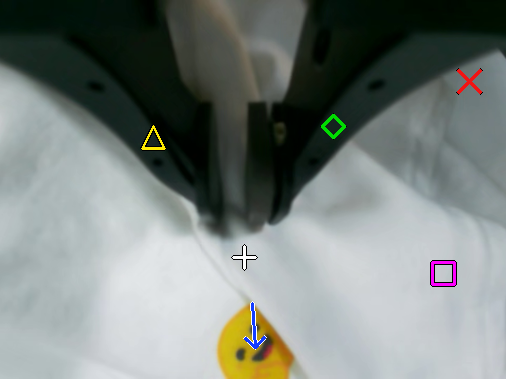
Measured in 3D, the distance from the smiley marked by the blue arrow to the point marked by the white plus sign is 1.5 in.
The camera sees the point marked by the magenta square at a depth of 5.3 in.
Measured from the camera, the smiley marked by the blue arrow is 4.5 in away.
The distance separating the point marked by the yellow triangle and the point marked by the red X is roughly 7.4 in.
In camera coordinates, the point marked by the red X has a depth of 6.8 in.
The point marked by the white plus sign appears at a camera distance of 4.2 in.
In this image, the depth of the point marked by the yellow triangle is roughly 2.8 in.
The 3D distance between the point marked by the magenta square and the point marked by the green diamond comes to 4.2 in.
